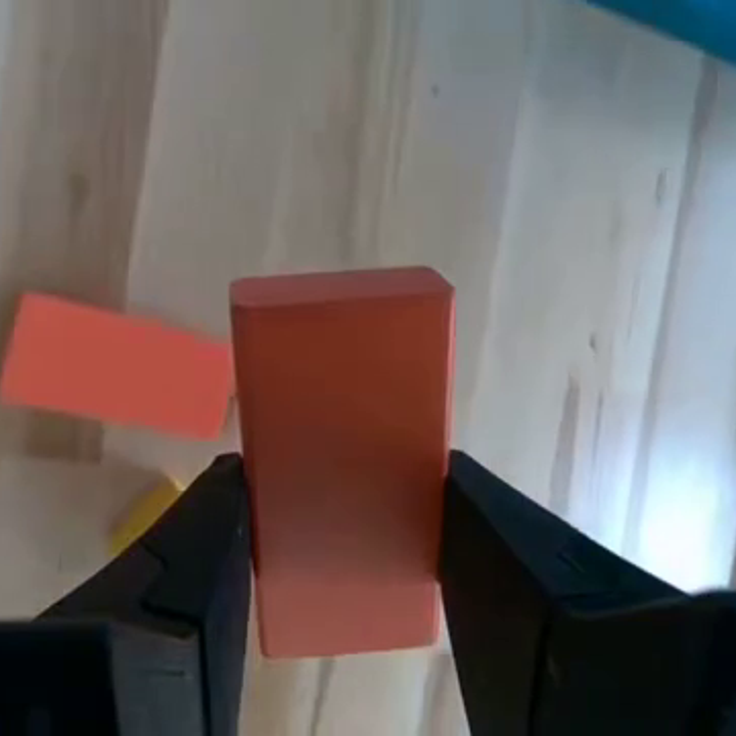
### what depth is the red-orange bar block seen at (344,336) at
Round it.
Close to 0.09 m.

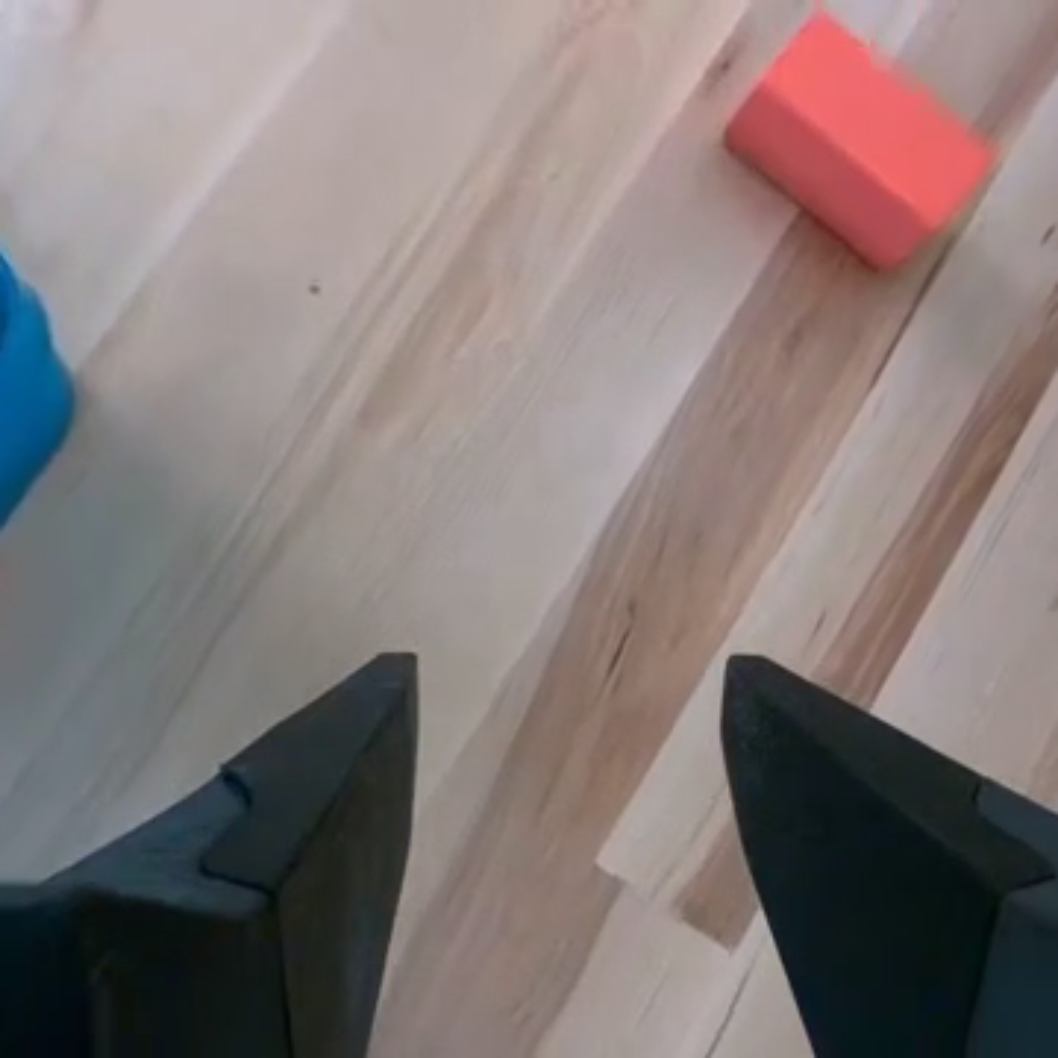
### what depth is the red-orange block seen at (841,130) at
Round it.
Close to 0.24 m.

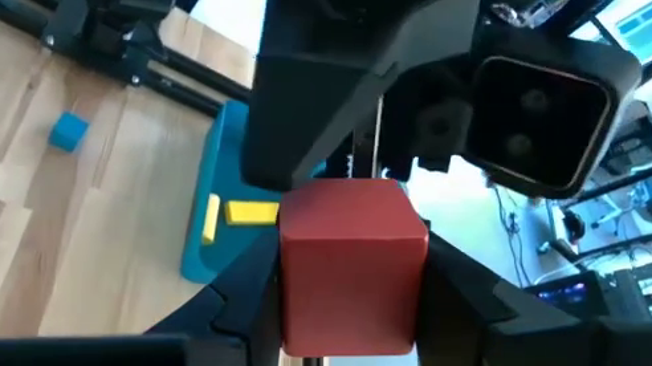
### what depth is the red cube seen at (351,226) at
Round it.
Close to 0.08 m.

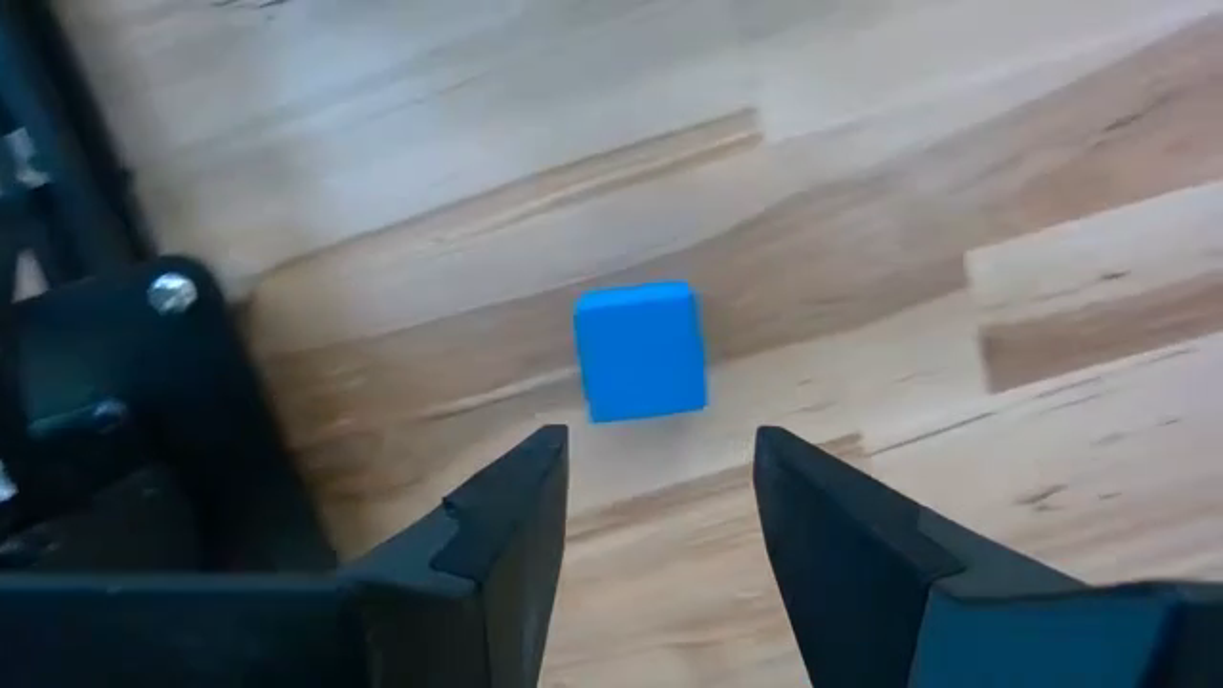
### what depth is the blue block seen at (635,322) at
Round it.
Close to 0.15 m.

